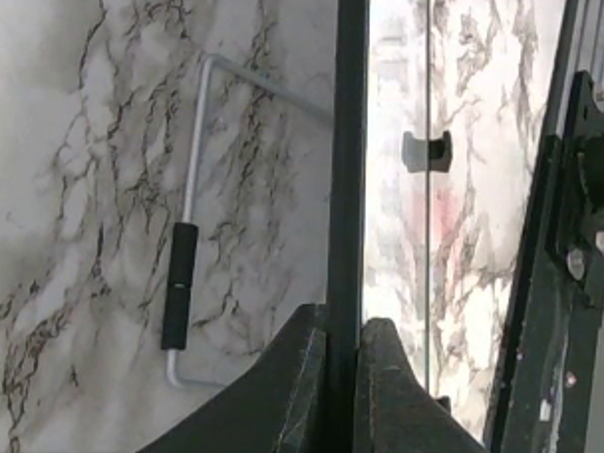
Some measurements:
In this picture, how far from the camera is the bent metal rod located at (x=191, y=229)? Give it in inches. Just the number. 13.5
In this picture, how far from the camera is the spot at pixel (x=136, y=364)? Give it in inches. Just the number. 12.4
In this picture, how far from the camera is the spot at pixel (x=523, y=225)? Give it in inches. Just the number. 22.9
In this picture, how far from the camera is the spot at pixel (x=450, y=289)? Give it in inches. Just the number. 19.5
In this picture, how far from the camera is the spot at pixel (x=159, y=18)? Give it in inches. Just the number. 13.6
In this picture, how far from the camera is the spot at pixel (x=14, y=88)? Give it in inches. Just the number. 11.5
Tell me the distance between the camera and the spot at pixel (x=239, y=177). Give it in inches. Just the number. 14.5
